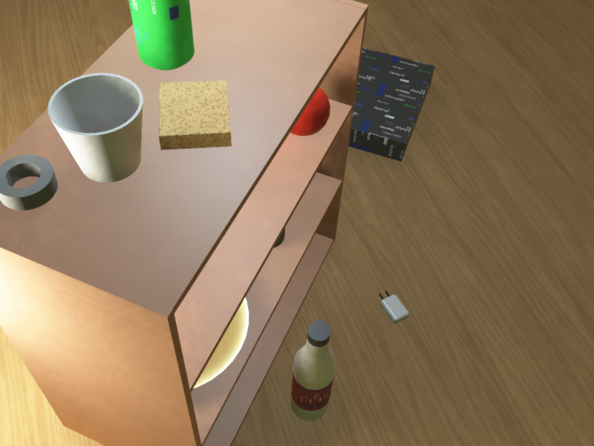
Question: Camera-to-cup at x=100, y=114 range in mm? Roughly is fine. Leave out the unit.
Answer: 656

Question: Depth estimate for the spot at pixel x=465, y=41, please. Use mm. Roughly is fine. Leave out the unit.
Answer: 1640

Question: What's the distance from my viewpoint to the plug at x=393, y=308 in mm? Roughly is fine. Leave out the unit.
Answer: 1135

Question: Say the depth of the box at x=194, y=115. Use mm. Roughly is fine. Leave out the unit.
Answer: 680

